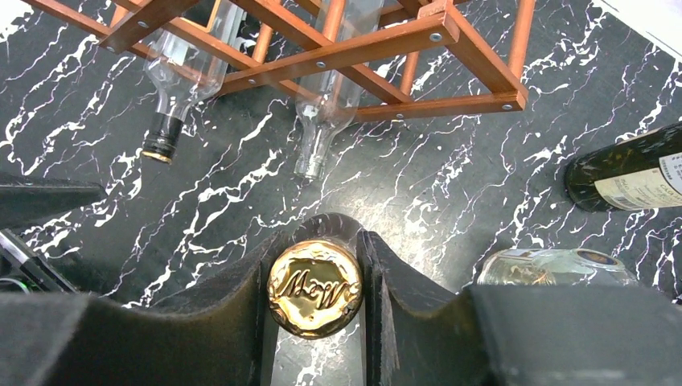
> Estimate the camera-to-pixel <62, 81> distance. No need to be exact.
45 centimetres
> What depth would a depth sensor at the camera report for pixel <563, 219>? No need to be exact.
42 centimetres
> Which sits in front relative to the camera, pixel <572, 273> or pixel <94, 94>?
pixel <572, 273>
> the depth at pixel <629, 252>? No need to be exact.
42 centimetres
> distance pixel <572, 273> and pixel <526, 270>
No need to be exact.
5 centimetres
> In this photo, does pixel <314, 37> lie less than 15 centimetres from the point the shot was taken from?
nope
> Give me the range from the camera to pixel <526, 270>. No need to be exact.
32 centimetres
